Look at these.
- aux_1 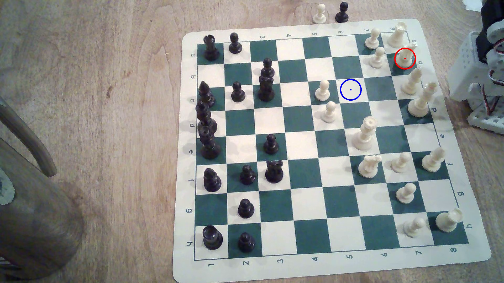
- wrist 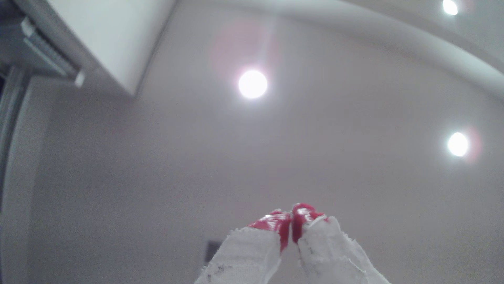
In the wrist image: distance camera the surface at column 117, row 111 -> Around 0.765 metres.
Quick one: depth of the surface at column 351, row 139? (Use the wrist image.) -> Its depth is about 0.789 metres.
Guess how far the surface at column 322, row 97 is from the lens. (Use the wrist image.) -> Around 0.802 metres.
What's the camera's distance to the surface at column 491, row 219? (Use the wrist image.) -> Roughly 0.786 metres.
